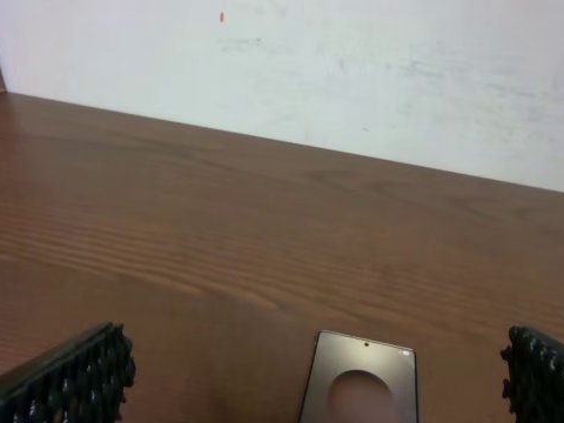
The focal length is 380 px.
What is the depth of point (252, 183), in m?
0.480
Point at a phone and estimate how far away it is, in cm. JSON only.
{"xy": [357, 375], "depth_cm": 27.6}
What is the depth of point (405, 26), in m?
0.511
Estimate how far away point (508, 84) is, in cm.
54.6
